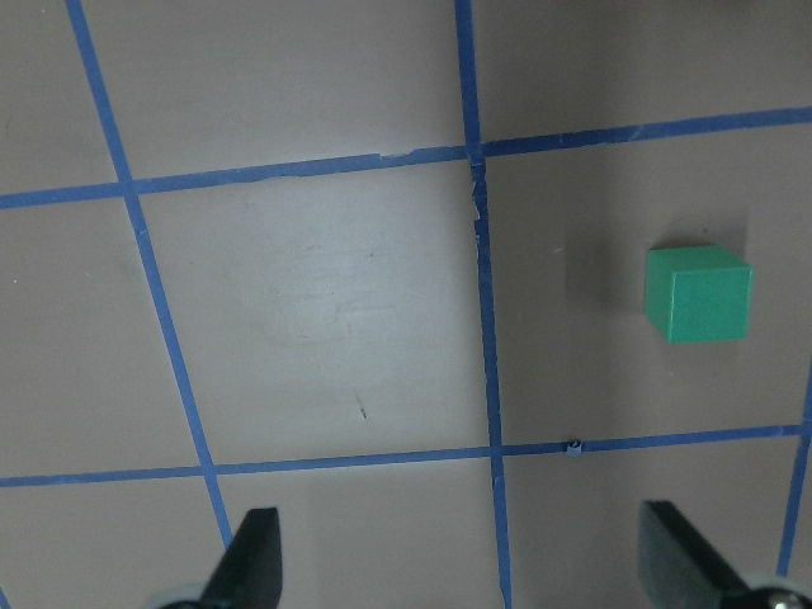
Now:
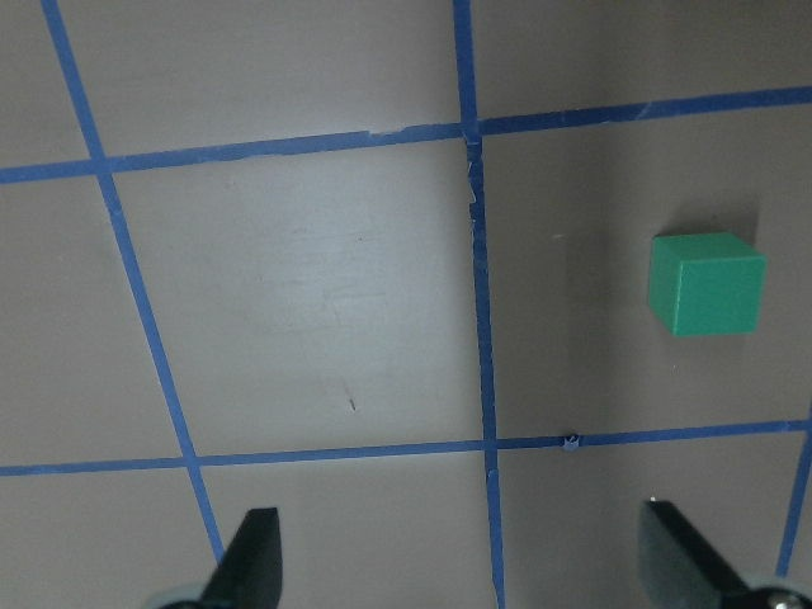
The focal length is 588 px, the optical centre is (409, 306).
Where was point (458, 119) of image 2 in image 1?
[463, 142]
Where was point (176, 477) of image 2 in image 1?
[194, 486]
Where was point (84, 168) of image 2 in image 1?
[112, 190]
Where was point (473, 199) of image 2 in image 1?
[478, 217]
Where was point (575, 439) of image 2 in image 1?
[578, 445]
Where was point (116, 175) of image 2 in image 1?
[142, 197]
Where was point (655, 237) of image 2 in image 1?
[650, 250]
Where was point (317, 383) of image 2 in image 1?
[330, 393]
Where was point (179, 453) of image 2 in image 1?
[197, 462]
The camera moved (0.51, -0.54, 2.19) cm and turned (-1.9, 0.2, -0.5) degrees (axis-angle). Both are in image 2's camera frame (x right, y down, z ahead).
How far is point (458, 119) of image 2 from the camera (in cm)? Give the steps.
Match in image 1: (463, 142)
Lens distortion: small
With the camera's turn undone = (463, 142) rotated by (1.9, -0.2, 0.5) degrees = (463, 121)
Parallax in x = 463 − 458 = 5 px, too small to triangulate
Depth by eye ≈ 35.9 cm
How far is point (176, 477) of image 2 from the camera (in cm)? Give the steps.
Match in image 1: (194, 486)
Lens distortion: small
With the camera's turn undone = (194, 486) rotated by (1.9, -0.2, 0.5) degrees = (192, 463)
Parallax in x = 192 − 176 = 16 px
Pixels from centre = 192 − 409 = -217 px
Depth = (focal length × move right − pixels from centre × move ahead) ÷ parallax = (588 × 0.51 − (-217) × 2.19) ÷ 16 = (299.88 − (-475.23)) ÷ 16 = 775.11 ÷ 16 = 48.4 cm
